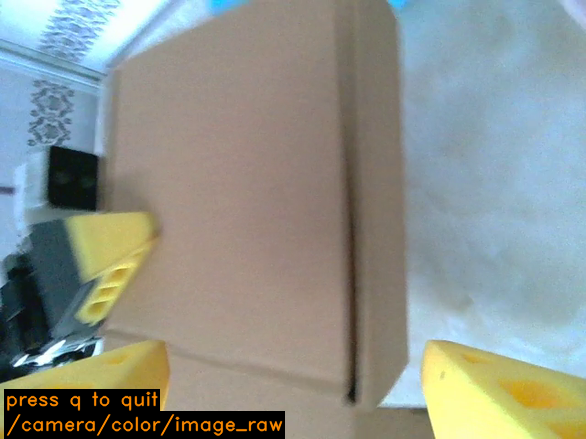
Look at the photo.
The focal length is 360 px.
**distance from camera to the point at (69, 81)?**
29 inches

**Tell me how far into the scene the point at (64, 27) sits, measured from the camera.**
23 inches

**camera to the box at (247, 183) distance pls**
6 inches

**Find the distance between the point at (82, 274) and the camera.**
7 inches

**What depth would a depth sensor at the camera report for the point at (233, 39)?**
6 inches

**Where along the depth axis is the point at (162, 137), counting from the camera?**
7 inches

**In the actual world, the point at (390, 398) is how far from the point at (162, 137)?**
8 inches

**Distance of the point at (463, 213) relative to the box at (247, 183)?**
5 inches

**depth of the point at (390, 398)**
8 inches

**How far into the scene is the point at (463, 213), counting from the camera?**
8 inches

